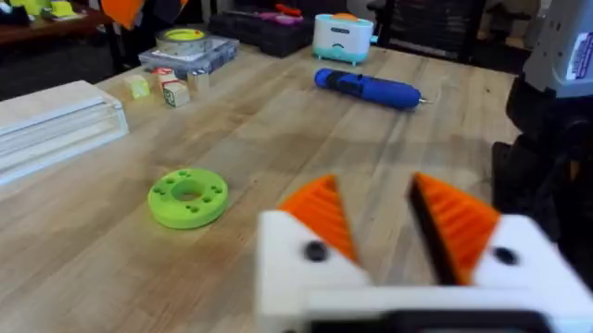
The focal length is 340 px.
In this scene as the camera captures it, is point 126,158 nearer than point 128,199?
No

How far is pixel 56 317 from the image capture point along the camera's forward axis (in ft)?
0.932

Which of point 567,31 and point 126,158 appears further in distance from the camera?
point 126,158

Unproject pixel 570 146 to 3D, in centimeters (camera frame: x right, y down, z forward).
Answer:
(28.8, -2.4, 35.1)

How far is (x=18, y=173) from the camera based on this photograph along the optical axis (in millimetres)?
417

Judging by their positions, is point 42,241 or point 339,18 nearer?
point 42,241

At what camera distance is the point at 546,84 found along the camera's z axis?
13.41 inches

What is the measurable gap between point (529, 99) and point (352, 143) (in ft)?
0.768

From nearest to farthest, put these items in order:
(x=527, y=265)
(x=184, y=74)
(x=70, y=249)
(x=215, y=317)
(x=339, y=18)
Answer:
1. (x=527, y=265)
2. (x=215, y=317)
3. (x=70, y=249)
4. (x=184, y=74)
5. (x=339, y=18)

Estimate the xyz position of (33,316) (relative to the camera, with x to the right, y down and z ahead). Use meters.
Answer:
(-0.218, 0.124, 0.283)

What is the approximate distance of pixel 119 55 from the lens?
2.563 meters

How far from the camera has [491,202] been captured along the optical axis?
0.437 metres

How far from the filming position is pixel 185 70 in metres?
0.665

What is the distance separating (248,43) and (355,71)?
27.8 cm

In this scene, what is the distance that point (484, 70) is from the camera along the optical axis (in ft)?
2.726

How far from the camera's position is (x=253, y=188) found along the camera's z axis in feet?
1.409

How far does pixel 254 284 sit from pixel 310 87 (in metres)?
0.467

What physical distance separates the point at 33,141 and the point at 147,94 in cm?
21.6

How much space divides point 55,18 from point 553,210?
1650 mm

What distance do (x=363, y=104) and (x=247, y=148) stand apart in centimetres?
25.9

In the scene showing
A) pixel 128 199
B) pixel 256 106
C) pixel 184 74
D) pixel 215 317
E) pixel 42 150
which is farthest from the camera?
pixel 184 74

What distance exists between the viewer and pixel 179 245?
1.150 feet

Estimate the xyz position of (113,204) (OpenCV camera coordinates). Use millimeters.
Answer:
(-210, 41, 392)
